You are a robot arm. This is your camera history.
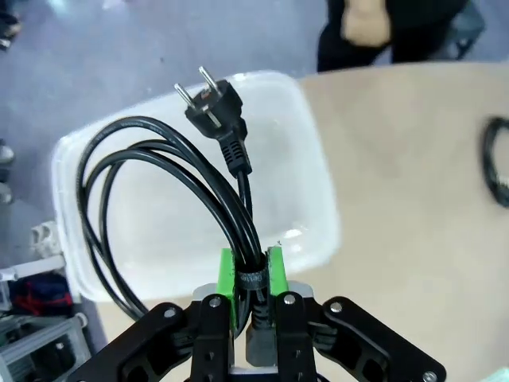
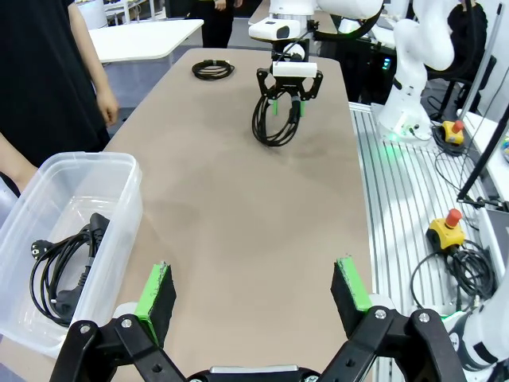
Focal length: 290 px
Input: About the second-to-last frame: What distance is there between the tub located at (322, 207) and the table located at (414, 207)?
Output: ~19.2 centimetres
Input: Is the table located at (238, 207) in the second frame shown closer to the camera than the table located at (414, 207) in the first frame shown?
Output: No
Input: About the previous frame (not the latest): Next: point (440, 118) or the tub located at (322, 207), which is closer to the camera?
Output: The tub located at (322, 207)
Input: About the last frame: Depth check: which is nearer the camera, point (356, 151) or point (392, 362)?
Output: Point (392, 362)
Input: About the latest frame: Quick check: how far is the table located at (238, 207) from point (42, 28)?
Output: ~61.0 centimetres
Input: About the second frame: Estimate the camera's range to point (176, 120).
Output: ~70.4 centimetres
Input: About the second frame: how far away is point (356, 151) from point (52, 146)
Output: ~74.8 centimetres
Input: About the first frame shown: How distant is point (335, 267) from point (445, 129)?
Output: ~27.9 centimetres
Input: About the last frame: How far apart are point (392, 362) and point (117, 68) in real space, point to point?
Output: ~347.6 centimetres
